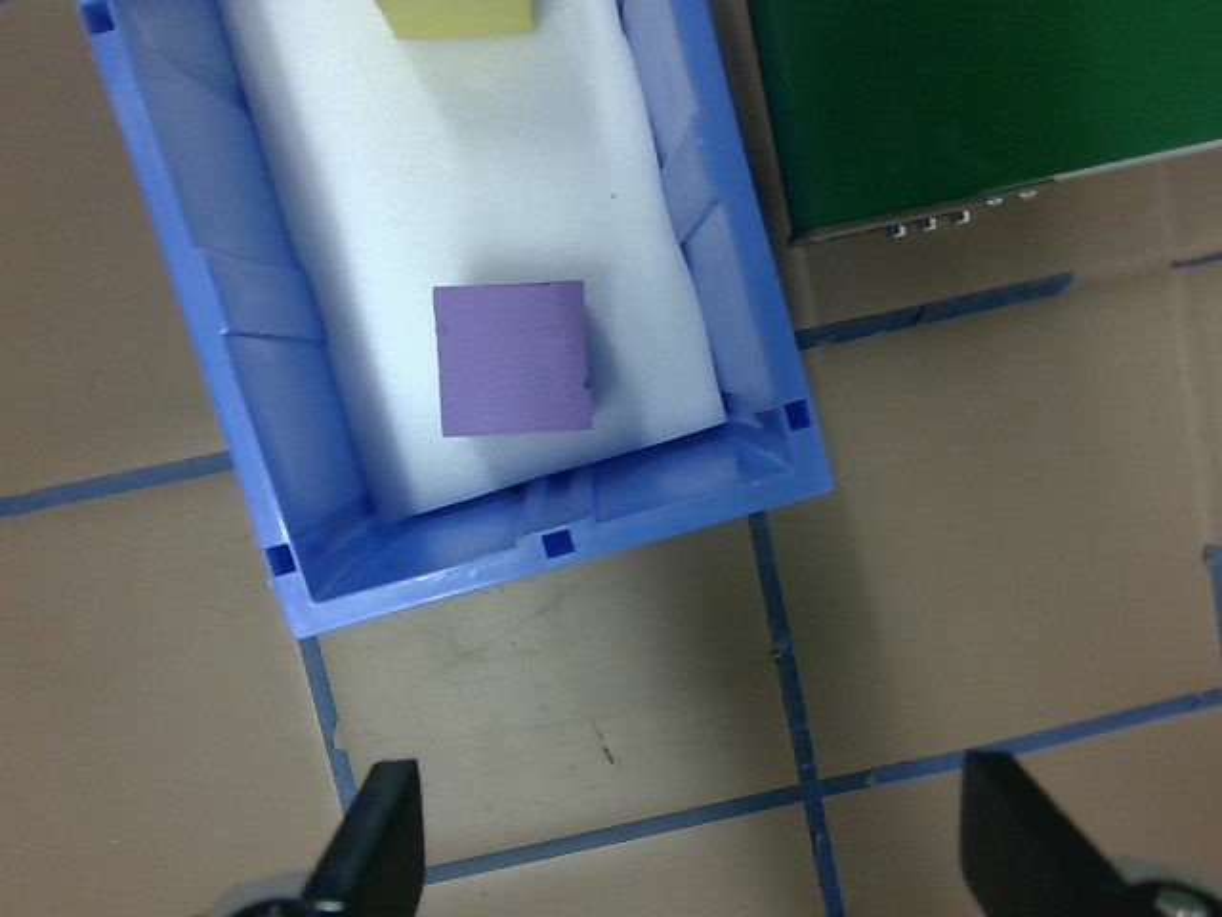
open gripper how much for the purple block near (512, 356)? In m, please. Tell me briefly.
About 0.060 meters across.
